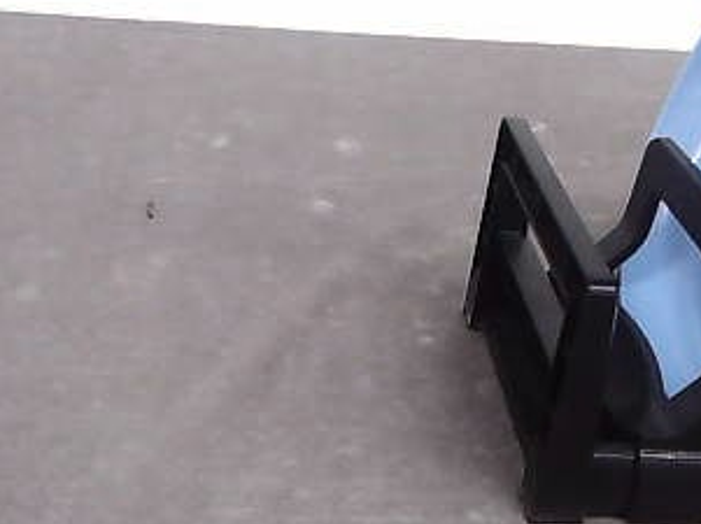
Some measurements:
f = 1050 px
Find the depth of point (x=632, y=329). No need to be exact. 0.36 m
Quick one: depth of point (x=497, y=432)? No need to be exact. 0.35 m
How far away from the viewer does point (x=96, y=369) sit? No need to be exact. 0.36 m
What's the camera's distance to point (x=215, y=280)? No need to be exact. 0.42 m
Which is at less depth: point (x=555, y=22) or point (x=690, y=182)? point (x=690, y=182)
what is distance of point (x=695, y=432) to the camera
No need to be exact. 0.31 m
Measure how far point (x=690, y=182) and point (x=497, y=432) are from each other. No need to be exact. 0.10 m
